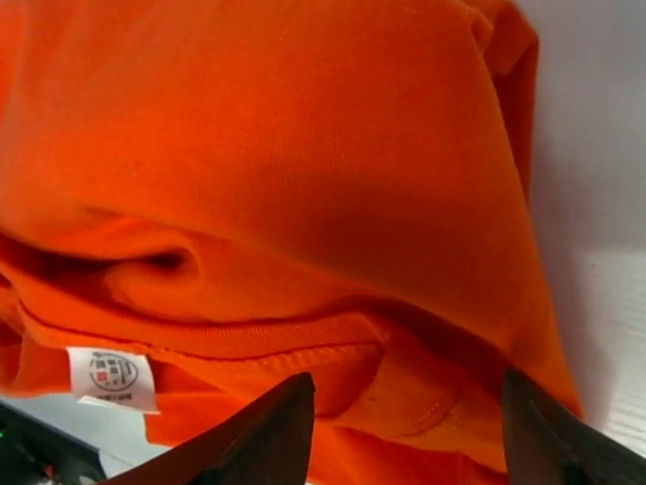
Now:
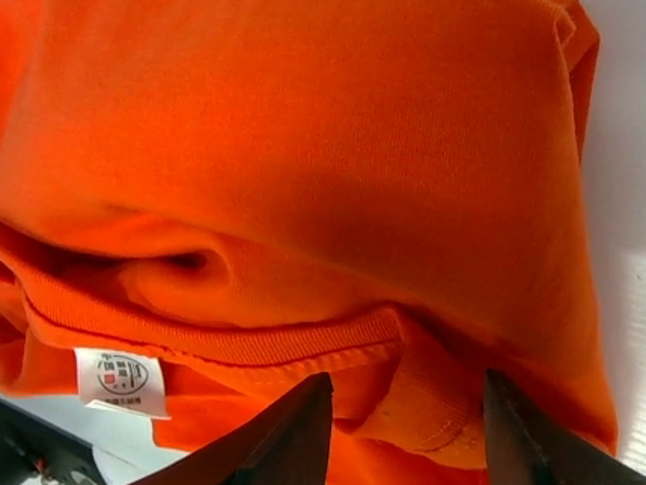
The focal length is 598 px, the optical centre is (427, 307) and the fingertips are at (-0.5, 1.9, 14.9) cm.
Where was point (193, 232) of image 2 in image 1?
[167, 232]
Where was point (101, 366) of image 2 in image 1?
[93, 365]
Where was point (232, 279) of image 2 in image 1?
[204, 275]
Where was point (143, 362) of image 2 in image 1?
[132, 360]
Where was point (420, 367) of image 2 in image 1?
[398, 356]
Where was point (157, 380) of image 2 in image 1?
[147, 377]
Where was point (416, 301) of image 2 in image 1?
[382, 295]
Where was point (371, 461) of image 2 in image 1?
[353, 454]
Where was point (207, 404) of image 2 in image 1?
[195, 401]
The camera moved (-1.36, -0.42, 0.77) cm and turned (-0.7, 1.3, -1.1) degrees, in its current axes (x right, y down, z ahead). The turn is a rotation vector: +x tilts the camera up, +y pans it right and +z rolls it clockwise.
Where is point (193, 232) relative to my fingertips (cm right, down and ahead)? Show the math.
Same point in image 1: (167, 232)
Lens distortion: small
Corrected for the turn = (167, 232) rotated by (0.7, -1.3, 1.1) degrees = (152, 219)
Disparity in x = 152 - 193 = -41 px
Pixels from centre = 152 - 427 = -275 px
Depth = (focal length · move right - pixels from centre · move ahead) / disparity = (598 · (-1.36) - (-275) · 0.77) / (-41) = (-813.28 - (-211.75)) / (-41) = -601.53 / (-41) = 14.7 cm
Right of the camera = (x - centre x) · depth / focal length = (193 - 427) · 14.7 / 598 = -5.8 cm
Down from the camera = (y - centre y) · depth / focal length = (232 - 307) · 14.7 / 598 = -1.8 cm
From the fingertips = (right, down, depth) - fingertips = (-5.8, -1.8, 14.7) - (-0.5, 1.9, 14.9) = (-5.3, -3.7, -0.2) cm
Would the fingertips close on that exact spot? no
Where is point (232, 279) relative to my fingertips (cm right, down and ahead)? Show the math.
Same point in image 1: (204, 275)
Lens distortion: small
Corrected for the turn = (204, 275) rotated by (0.7, -1.3, 1.1) degrees = (189, 263)
Disparity in x = 189 - 232 = -43 px
Pixels from centre = 189 - 427 = -238 px
Depth = (focal length · move right - pixels from centre · move ahead) / disparity = (598 · (-1.36) - (-238) · 0.77) / (-43) = (-813.28 - (-183.26)) / (-43) = -630.02 / (-43) = 14.7 cm
Right of the camera = (x - centre x) · depth / focal length = (232 - 427) · 14.7 / 598 = -4.8 cm
Down from the camera = (y - centre y) · depth / focal length = (279 - 307) · 14.7 / 598 = -0.7 cm
From the fingertips = (right, down, depth) - fingertips = (-4.8, -0.7, 14.7) - (-0.5, 1.9, 14.9) = (-4.3, -2.6, -0.2) cm
Would the fingertips close on that exact spot? no
